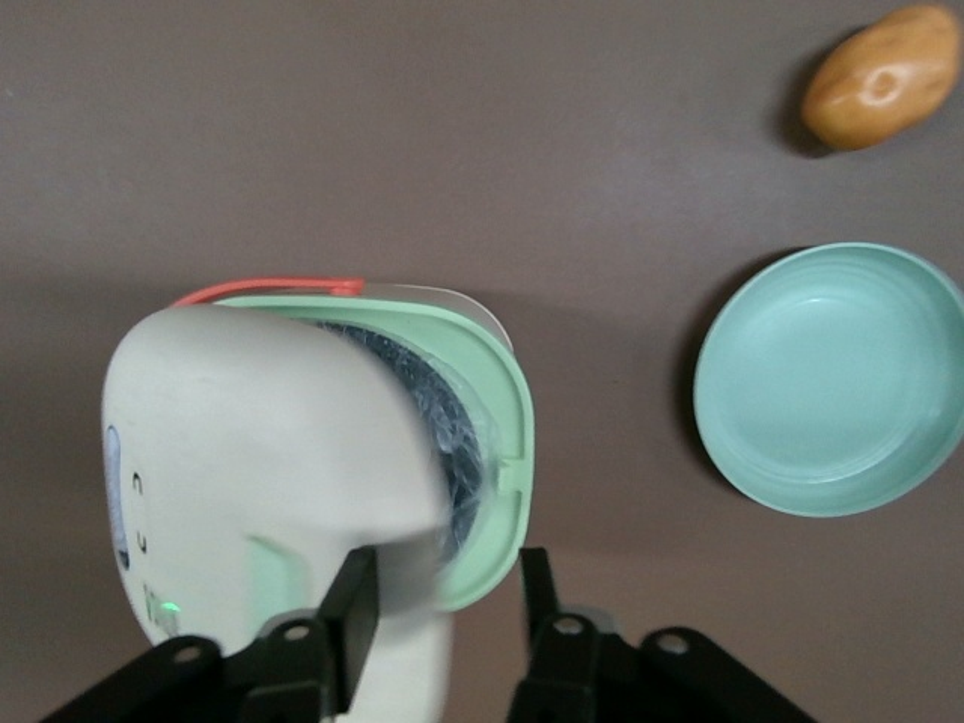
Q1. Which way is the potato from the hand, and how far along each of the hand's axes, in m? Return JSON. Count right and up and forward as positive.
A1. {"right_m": 0.242, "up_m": 0.196, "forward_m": 0.208}

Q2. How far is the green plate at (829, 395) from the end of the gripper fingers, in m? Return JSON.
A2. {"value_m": 0.373}

